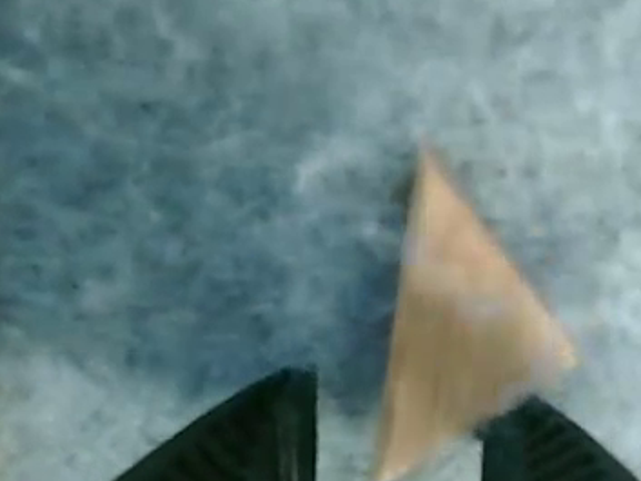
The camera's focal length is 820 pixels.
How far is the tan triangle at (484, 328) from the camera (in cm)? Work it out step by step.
Physical size ≈ 2.5 cm
Edges: (395, 316), (571, 341)
Apparent size = √((571 - 395)² + (341 - 316)²) = 178 px
Distance from the camera = focal length · physical size / apparent size = 820 · 2.5 / 178 = 11.5 cm
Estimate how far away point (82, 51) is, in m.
0.098
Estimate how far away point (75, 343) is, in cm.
11.6
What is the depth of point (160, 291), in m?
0.112
